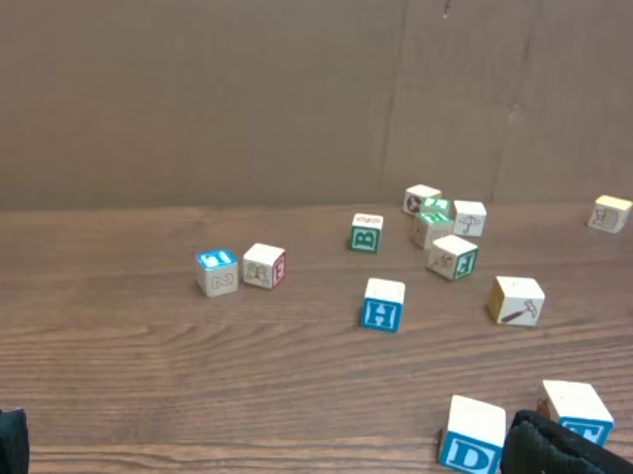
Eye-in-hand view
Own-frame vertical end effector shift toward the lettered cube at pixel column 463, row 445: Down.
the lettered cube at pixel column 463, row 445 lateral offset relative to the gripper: Right: 121 mm.
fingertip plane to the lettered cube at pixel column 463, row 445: 125 mm.
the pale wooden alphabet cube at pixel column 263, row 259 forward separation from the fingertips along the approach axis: 328 mm.
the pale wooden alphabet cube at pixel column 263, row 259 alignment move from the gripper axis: Right: 15 mm; down: 115 mm.
